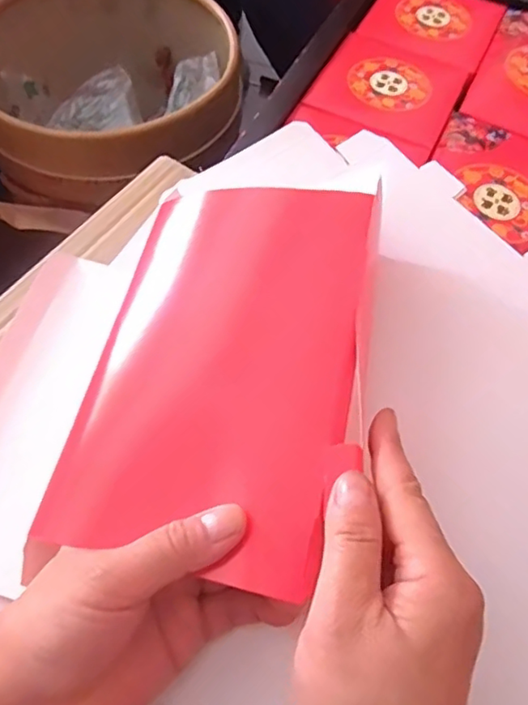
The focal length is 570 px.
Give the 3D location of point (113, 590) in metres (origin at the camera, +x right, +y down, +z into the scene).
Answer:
(-0.055, 0.088, 0.208)

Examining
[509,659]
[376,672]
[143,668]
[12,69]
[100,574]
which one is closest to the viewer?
[376,672]

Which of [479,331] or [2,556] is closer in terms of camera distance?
[2,556]

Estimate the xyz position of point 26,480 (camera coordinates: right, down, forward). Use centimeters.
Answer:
(-12.7, 6.8, 30.2)

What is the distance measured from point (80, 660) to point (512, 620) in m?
0.208

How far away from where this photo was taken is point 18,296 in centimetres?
35.3

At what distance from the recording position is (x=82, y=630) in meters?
0.204

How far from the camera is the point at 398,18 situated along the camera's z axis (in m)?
0.597

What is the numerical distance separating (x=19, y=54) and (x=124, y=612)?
28.07 inches

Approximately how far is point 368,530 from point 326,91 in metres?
0.452

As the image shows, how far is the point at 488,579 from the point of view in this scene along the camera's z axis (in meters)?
0.297

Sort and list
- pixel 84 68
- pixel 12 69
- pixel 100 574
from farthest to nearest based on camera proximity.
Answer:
pixel 84 68
pixel 12 69
pixel 100 574

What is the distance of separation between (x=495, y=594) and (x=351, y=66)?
48.2 cm

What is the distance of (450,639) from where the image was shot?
183mm

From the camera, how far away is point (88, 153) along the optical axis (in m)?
0.572

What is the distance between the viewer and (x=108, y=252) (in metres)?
0.377

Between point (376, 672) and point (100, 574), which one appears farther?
point (100, 574)

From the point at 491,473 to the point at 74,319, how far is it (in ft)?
0.848

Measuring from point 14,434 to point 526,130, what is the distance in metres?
0.503

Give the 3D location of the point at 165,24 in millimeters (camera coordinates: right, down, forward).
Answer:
(-136, -452, 780)

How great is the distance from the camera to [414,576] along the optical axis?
0.198 meters

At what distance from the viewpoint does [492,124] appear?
1.714 feet

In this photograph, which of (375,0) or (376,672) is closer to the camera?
(376,672)
